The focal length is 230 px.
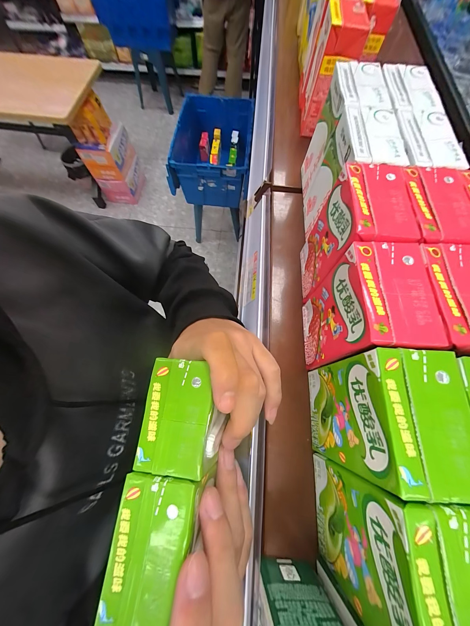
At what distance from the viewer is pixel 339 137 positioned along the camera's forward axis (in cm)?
19.1

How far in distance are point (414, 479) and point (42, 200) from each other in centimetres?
34.0

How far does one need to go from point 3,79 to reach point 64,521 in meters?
2.023

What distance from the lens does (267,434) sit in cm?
19.2

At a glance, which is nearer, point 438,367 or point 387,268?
point 438,367

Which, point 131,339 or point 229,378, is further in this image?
point 131,339

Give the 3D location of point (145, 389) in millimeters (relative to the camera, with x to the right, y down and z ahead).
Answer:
(-108, 92, 278)

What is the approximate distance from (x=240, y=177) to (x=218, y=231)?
882 mm

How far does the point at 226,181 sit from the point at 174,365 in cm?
136.6

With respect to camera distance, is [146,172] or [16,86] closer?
[16,86]

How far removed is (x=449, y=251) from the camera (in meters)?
0.137

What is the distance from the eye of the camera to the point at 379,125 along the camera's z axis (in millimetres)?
174

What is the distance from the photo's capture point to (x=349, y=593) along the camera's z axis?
0.417 feet

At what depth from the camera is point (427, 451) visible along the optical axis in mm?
99

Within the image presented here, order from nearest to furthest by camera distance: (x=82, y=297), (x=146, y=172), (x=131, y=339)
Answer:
(x=82, y=297) < (x=131, y=339) < (x=146, y=172)

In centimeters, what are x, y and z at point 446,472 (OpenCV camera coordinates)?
(8.8, 6.7, 9.6)

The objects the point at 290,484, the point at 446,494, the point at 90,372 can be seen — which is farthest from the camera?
the point at 90,372

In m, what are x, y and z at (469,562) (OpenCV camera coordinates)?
(0.088, 0.094, 0.086)

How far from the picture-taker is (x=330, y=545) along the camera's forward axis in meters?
0.150

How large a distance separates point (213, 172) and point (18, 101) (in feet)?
3.679

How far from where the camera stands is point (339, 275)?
15.4 centimetres

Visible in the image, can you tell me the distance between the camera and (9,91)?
3.999 feet

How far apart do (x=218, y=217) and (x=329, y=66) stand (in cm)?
189.4
